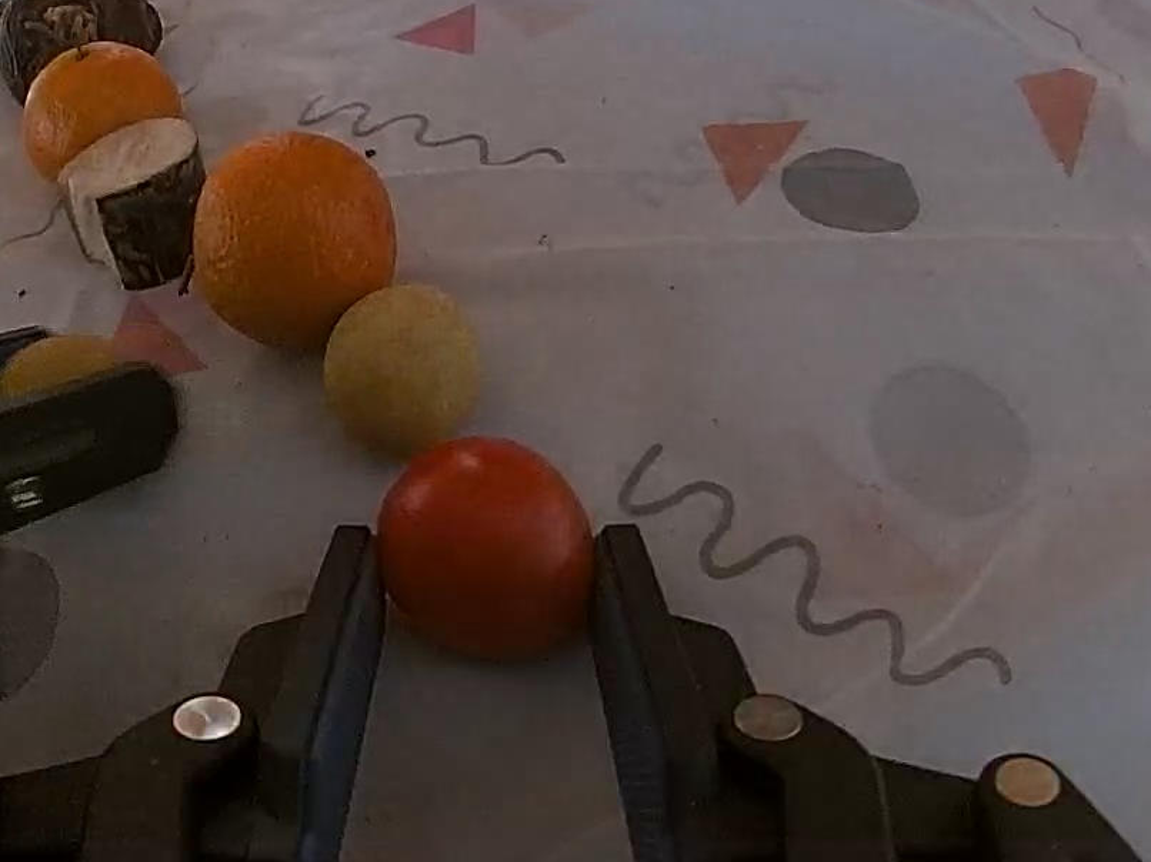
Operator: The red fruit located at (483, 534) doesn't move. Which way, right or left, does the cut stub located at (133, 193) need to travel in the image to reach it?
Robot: Right
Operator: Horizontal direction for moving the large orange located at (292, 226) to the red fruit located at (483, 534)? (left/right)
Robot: Right
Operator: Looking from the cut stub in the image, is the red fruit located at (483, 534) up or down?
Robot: Down
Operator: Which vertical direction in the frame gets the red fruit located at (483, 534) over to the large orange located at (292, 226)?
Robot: Up
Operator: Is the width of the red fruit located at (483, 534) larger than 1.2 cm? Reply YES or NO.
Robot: YES
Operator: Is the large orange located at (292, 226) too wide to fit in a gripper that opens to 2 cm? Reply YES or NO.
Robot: YES
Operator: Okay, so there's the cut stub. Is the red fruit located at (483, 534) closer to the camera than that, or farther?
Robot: Closer
